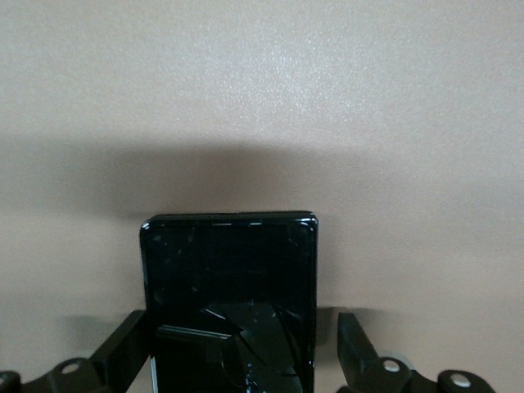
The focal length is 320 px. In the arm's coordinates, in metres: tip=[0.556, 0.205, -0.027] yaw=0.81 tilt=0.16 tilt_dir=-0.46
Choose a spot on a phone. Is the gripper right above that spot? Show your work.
Phone: at (230, 299)
Where the gripper would land: (244, 320)
Error right in the picture ≈ -0.004 m
Error up in the picture ≈ 0.029 m
Picture right, in the arm's axes = (cos(yaw), sin(yaw)) = (cos(0.81), sin(0.81)) = (0.689, 0.724)
Picture up, in the arm's axes = (-sin(yaw), cos(yaw)) = (-0.724, 0.689)
Move = error right × picture right + error up × picture up = -0.004 × (0.689, 0.724) + 0.029 × (-0.724, 0.689) = (-0.024, 0.017) m
New position = tip + move = (0.556, 0.205) + (-0.024, 0.017) = (0.532, 0.222) m
Length of the move = √((-0.024)² + 0.017²) = 0.029 m
Lined up (within 0.02 m)? 0.029 ≥ 0.02, so no
